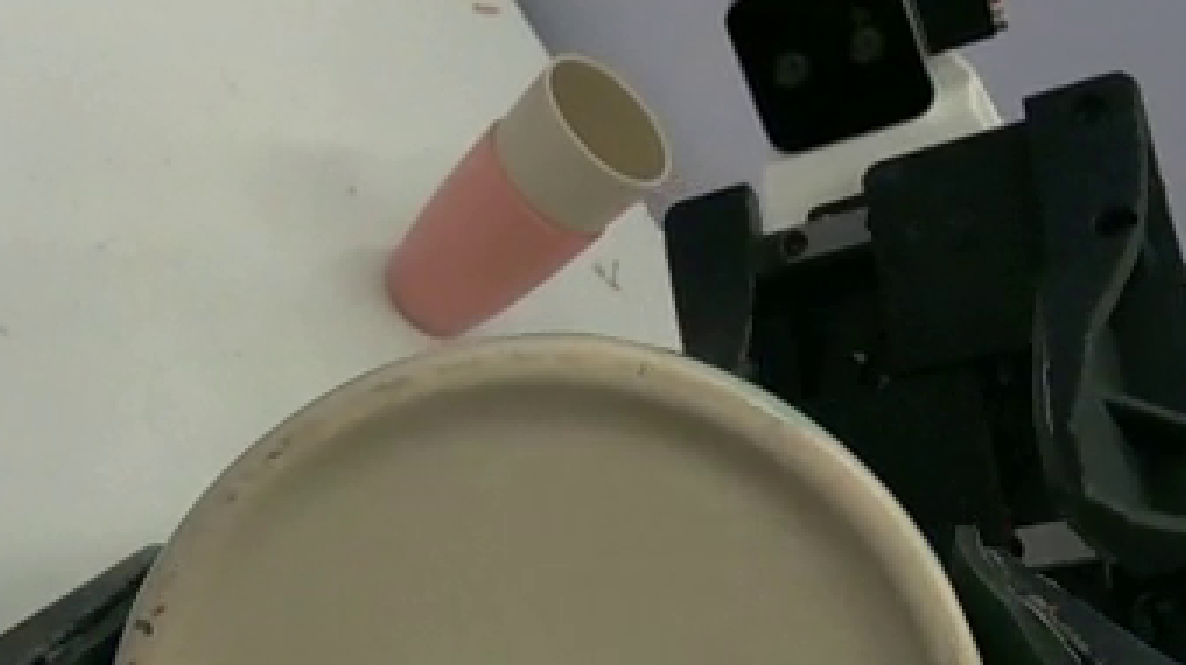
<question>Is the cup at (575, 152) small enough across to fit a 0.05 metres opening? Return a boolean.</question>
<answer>False</answer>
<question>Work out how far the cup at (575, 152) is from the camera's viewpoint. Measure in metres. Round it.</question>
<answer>0.63 metres.</answer>
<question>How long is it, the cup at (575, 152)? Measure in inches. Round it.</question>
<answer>6 inches.</answer>
